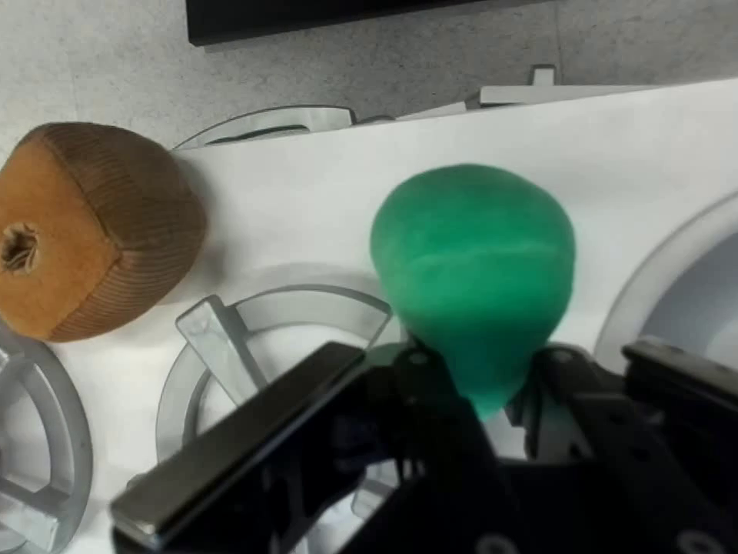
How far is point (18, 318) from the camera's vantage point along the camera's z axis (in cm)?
19.3

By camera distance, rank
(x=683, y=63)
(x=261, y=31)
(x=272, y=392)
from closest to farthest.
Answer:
(x=272, y=392) → (x=683, y=63) → (x=261, y=31)

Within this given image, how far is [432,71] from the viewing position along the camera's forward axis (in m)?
0.647

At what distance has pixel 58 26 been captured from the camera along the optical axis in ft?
2.449

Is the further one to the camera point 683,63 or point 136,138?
point 683,63

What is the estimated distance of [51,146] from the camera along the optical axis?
0.187 m

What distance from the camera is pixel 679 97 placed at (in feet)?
0.656

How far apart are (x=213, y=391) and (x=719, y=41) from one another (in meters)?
0.609

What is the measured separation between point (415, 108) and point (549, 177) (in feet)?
1.540

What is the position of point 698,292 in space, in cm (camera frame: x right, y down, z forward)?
(11.8, 0.5, 20.3)

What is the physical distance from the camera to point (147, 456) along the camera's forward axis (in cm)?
25.1

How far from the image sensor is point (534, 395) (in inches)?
4.82

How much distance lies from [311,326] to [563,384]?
0.128 m

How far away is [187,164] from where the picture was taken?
9.58 inches

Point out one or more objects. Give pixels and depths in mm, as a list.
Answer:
- brown toy (79, 223): 183 mm
- plushy (475, 262): 129 mm

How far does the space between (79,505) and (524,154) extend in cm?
24.3

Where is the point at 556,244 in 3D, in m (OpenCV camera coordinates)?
(0.044, -0.008, 0.133)

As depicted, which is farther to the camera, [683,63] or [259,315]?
[683,63]
